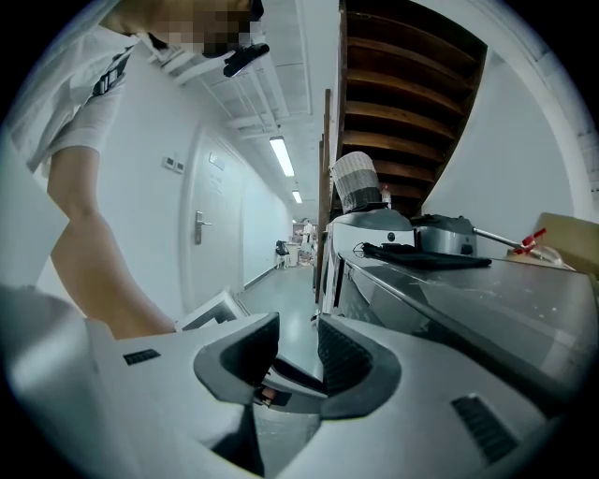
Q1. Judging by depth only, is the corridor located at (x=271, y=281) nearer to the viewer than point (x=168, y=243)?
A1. no

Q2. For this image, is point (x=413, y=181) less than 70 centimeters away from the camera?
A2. no

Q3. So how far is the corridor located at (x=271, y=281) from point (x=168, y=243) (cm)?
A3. 222.0 centimeters

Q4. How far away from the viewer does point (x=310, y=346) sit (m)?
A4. 1.065 meters

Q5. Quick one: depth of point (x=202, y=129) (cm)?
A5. 105.4 centimeters

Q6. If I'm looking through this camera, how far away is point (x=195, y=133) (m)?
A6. 0.998 meters

